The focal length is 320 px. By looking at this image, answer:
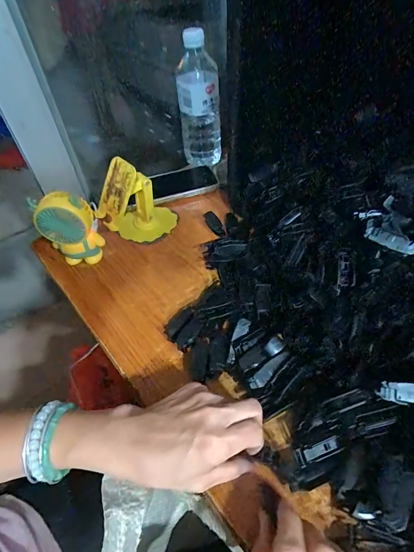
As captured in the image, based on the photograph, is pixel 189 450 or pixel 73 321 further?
pixel 73 321

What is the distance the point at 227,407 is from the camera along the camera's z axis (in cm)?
25.1

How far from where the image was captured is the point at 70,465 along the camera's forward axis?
0.252 m

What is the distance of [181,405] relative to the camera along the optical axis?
255 mm

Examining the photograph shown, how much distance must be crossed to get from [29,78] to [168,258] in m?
0.414

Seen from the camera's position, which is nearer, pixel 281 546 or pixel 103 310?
pixel 281 546

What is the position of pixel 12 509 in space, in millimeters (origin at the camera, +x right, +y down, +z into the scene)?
(-218, 262, 359)

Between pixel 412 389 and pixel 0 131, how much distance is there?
6.920 feet

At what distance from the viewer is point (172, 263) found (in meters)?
0.459

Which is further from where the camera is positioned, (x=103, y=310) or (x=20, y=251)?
(x=20, y=251)

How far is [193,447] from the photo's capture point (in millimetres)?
229

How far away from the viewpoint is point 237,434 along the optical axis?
23.9 centimetres

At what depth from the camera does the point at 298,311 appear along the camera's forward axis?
0.334 metres

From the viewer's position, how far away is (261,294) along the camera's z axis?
36.4 centimetres

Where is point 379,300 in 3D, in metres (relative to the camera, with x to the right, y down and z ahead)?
(0.163, 0.023, 0.302)

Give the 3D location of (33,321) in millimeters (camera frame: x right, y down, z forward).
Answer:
(-632, 164, 1160)

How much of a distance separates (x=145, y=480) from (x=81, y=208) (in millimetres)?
298

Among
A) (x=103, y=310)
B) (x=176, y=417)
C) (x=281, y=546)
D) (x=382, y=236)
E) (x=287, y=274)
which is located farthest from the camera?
(x=103, y=310)

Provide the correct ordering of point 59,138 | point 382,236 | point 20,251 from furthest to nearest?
point 20,251 → point 59,138 → point 382,236

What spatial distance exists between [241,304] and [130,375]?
14.5cm

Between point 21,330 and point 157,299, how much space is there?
965 mm

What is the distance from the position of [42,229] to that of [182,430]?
310mm

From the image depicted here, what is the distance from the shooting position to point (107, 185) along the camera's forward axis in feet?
1.470
